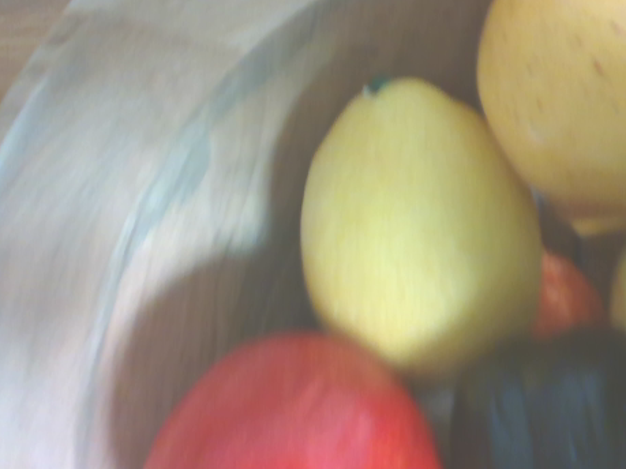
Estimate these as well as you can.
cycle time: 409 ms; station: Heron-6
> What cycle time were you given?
The cycle time I was given is 409 ms.
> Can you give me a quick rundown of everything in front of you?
I see a blurry close-up of several fruit-like items grouped in what looks like a wooden bowl. A pale yellow one is near the middle, with a red one below it, an orange-yellow one at the upper right, and a dark object at the lower right. Part of a small orange-red item shows between them, and the left side is mostly bare wood.
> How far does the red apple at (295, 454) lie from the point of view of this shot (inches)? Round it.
I'd say 7 inches.
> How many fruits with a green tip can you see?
I can see one fruit with a green tip.
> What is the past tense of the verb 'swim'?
Swam
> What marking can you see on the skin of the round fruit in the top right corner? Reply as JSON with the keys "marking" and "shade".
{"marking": "small specks", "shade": "brownish"}
